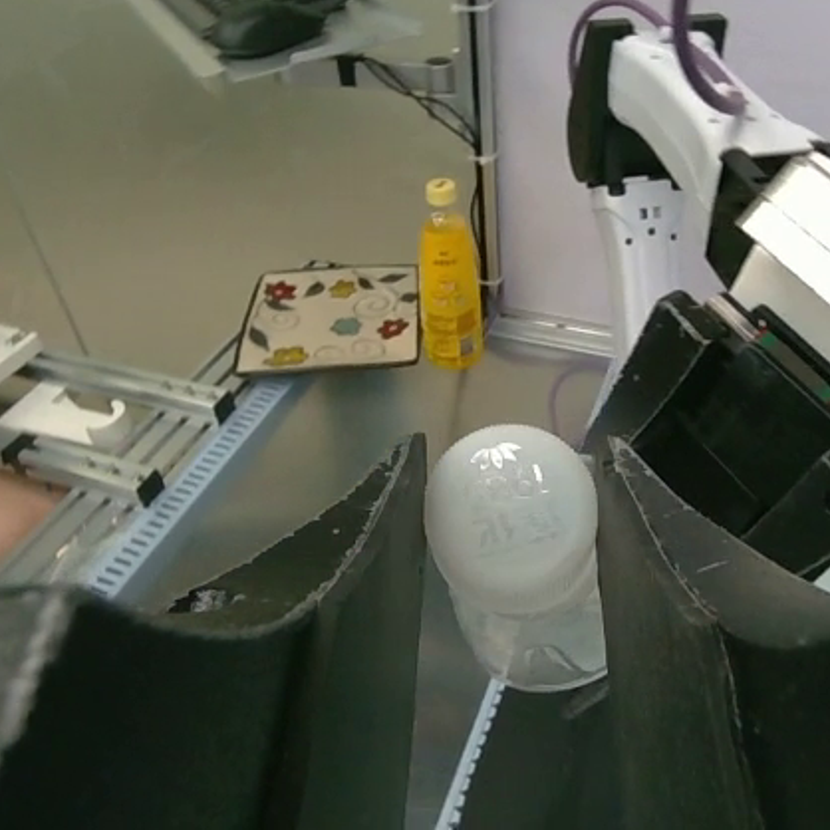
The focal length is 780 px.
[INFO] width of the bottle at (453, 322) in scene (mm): 60
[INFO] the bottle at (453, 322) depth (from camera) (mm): 868
